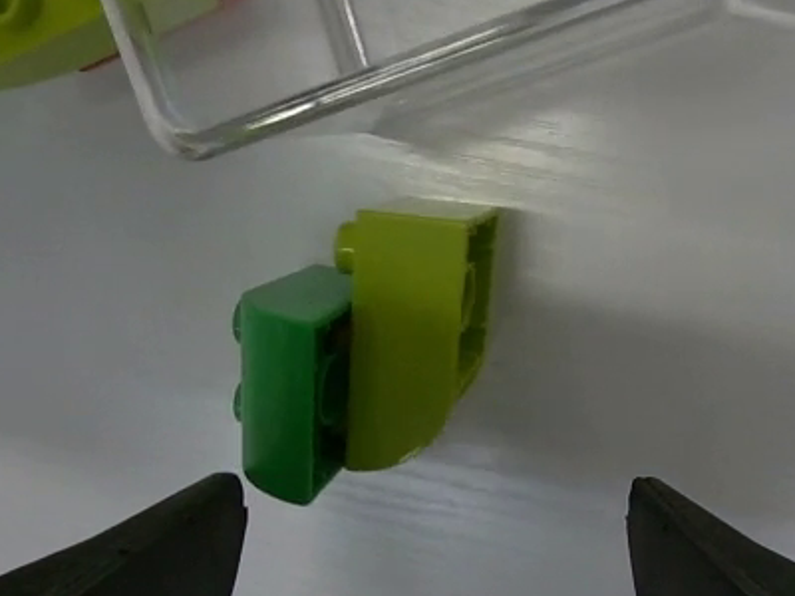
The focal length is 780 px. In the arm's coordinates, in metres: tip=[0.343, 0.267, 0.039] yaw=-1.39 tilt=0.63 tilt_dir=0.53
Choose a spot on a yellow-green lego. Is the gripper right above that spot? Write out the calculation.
Yellow-green lego: at (416, 259)
Spot straight below the gripper: (461, 452)
Offset right in the image ≈ 0.000 m
Offset up in the image ≈ 0.046 m
Image right, in the arm's axes = (cos(yaw), sin(yaw)) = (cos(-1.39), sin(-1.39)) = (0.180, -0.984)
Image up, in the arm's axes = (-sin(yaw), cos(yaw)) = (0.984, 0.180)
Move = offset right × image right + offset up × image up = 0.000 × (0.180, -0.984) + 0.046 × (0.984, 0.180) = (0.045, 0.008) m
Goal = tip + move = (0.343, 0.267) + (0.045, 0.008) = (0.388, 0.275) m
Distance to move = √(0.045² + 0.008²) = 0.046 m
Lined up (within 0.02 m)? 0.046 ≥ 0.02, so no
